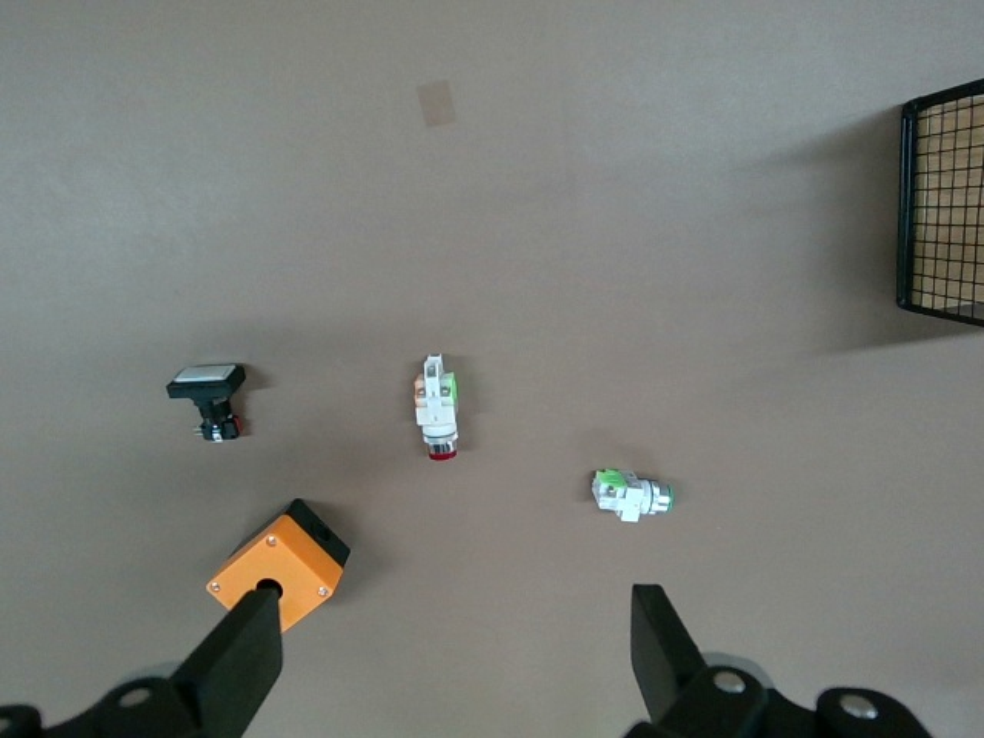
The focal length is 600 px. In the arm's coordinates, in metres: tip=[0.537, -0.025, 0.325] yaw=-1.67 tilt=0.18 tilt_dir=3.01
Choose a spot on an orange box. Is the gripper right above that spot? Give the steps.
Orange box: pixel (295, 557)
Where the gripper would land: (486, 341)
Offset right in the image ≈ -0.151 m
Offset up in the image ≈ -0.156 m
Image right, in the arm's axes = (cos(yaw), sin(yaw)) = (cos(-1.67), sin(-1.67)) = (-0.099, -0.995)
Image up, in the arm's axes = (-sin(yaw), cos(yaw)) = (0.995, -0.099)
Move = offset right × image right + offset up × image up = -0.151 × (-0.099, -0.995) + (-0.156) × (0.995, -0.099) = (-0.140, 0.166) m
Goal = tip + move = (0.537, -0.025) + (-0.140, 0.166) = (0.397, 0.141) m
Distance to move = √((-0.140)² + 0.166²) = 0.217 m
Lined up (within 0.02 m)? 0.217 ≥ 0.02, so no
